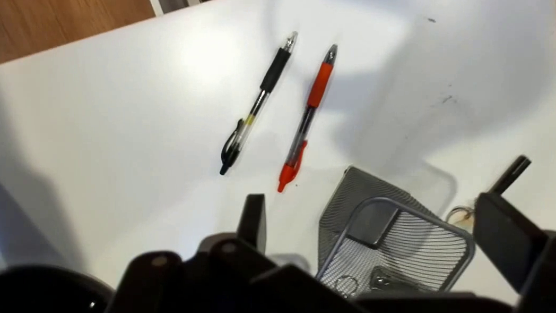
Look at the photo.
Input: the depth at the surface at (191, 85)?
A: 56 centimeters B: 35 centimeters
Output: B: 35 centimeters
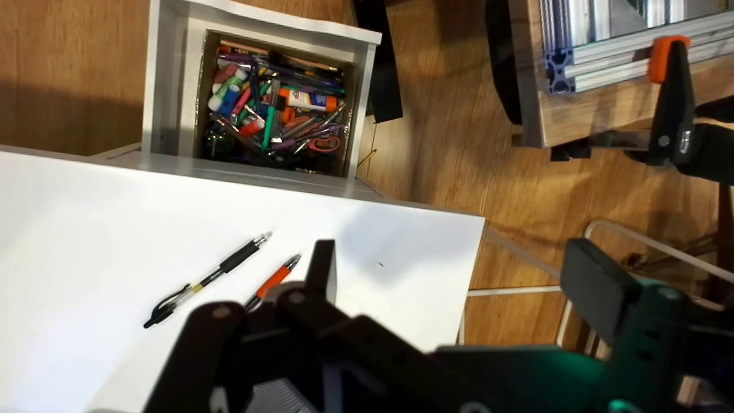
Input: the depth at the surface at (580, 168)?
A: 40 centimeters B: 141 centimeters C: 75 centimeters D: 264 centimeters
Output: B: 141 centimeters
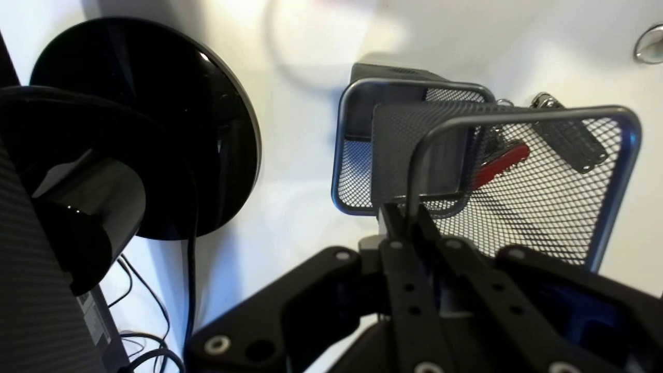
Input: the depth at the surface at (168, 258)?
A: 87 centimeters B: 60 centimeters C: 29 centimeters D: 42 centimeters
Output: D: 42 centimeters
